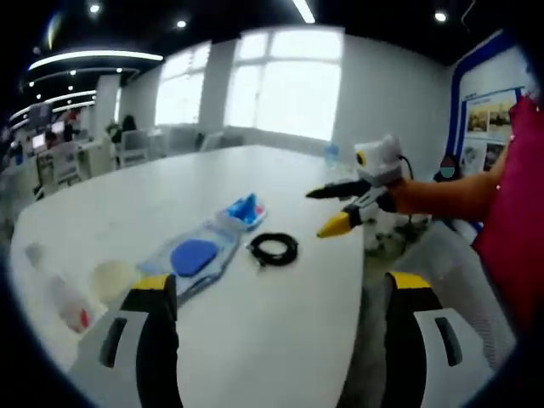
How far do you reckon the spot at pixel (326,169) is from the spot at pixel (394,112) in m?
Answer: 1.52 metres
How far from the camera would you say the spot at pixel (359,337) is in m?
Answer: 0.20 metres
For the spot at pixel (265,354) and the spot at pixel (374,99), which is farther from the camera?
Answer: the spot at pixel (374,99)
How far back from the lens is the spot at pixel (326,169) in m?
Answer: 1.31 metres
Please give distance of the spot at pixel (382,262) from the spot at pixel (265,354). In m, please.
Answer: 1.65 metres
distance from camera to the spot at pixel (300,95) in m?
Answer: 2.22 metres
